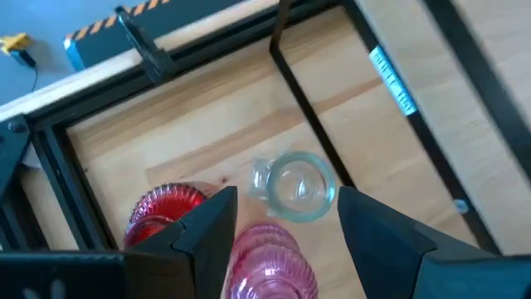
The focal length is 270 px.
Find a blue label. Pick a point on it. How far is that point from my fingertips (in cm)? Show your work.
Where the fingertips would meet: at (292, 198), depth ≈ 11.0 cm
Blue label: at (380, 61), depth ≈ 13.2 cm
Ahead = object depth - fingertip depth = 13.2 - 11.0 = 2.2 cm
Right of the fingertips ≈ 4.6 cm
Down from the fingertips ≈ -6.3 cm
Total distance = √(ahead² + right² + down²) = √(2.2² + 4.6² + (-6.3)²) = 8.1 cm
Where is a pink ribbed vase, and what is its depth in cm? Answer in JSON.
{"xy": [271, 274], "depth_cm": 15.9}
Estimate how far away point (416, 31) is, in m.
0.128
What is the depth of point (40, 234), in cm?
24.2
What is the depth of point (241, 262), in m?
0.172
